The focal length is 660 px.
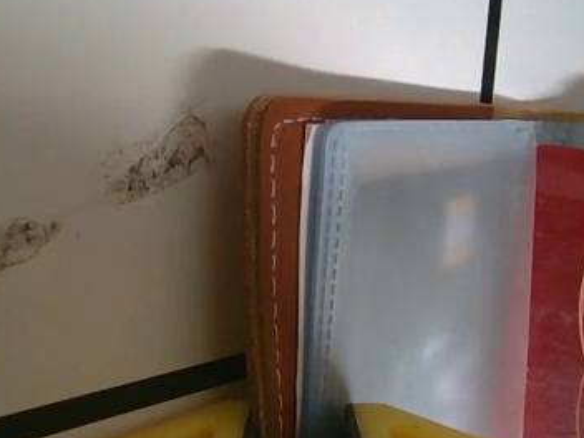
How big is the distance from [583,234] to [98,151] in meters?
0.089

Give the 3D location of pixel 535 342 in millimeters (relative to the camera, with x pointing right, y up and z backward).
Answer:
(46, -23, -124)

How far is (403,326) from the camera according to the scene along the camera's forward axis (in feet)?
0.327

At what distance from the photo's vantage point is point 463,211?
4.14 inches

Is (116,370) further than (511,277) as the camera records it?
No

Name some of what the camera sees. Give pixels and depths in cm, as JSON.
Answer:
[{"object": "card holder", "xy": [279, 274], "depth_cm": 8.1}]

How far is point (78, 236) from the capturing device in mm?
75

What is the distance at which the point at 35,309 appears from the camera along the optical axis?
7.3cm

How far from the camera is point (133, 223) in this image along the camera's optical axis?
7.9 centimetres

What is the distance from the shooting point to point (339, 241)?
88 millimetres

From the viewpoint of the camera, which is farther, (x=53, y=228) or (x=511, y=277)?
(x=511, y=277)

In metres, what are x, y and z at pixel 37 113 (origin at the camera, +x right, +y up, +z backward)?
(-0.027, 0.011, -0.069)

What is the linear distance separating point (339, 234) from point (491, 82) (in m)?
0.052

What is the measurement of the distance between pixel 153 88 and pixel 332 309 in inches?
1.46

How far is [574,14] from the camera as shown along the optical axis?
133 millimetres

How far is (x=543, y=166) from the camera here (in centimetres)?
11.7

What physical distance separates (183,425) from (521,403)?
0.072 metres
